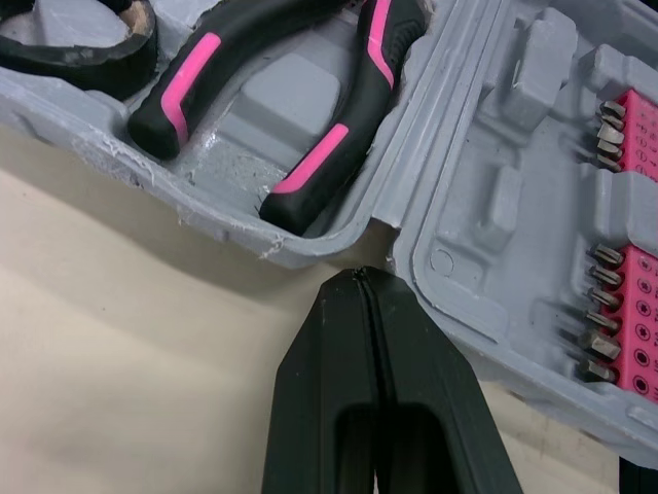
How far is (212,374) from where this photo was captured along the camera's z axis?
9.1 centimetres

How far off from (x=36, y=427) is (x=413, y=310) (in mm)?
77

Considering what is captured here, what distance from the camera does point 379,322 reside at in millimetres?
71

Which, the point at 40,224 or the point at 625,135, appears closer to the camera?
the point at 40,224

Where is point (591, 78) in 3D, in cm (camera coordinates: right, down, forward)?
(10.6, -6.7, 15.8)

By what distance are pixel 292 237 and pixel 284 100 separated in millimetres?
48

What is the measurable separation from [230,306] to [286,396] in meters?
0.04

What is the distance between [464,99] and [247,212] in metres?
0.08

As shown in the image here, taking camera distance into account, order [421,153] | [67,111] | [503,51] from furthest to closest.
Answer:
1. [503,51]
2. [421,153]
3. [67,111]

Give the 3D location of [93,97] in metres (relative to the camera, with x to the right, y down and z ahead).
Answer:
(-0.055, -0.035, 0.095)

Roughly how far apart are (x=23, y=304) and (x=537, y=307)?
128 millimetres

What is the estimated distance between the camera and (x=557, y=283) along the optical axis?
4.66 inches

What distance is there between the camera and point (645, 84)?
0.515 feet

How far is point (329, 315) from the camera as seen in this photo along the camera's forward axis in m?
0.07

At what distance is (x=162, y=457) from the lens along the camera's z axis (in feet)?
0.27

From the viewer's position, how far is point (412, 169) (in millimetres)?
108

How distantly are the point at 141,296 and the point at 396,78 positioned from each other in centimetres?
9.8

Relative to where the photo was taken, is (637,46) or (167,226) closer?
(167,226)

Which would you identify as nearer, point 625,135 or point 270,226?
point 270,226

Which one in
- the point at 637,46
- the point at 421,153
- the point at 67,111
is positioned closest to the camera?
the point at 67,111

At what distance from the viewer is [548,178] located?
0.14 meters

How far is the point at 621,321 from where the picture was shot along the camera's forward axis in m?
0.11

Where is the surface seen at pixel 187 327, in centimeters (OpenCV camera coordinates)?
(-3.2, 1.9, 9.4)
